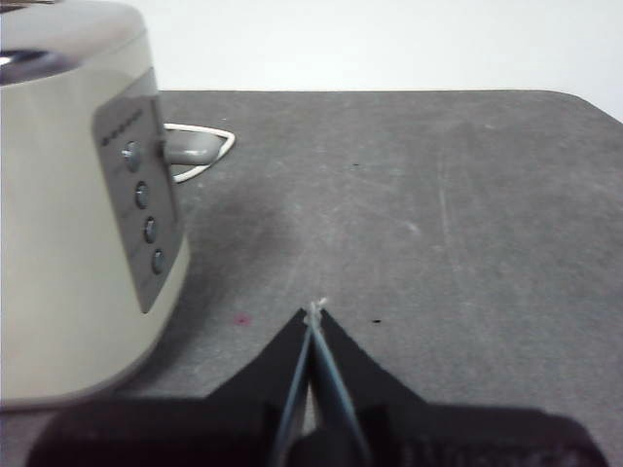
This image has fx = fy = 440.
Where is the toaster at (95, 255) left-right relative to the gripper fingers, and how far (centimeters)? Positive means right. -9.7
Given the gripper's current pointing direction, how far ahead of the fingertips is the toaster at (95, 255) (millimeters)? 60
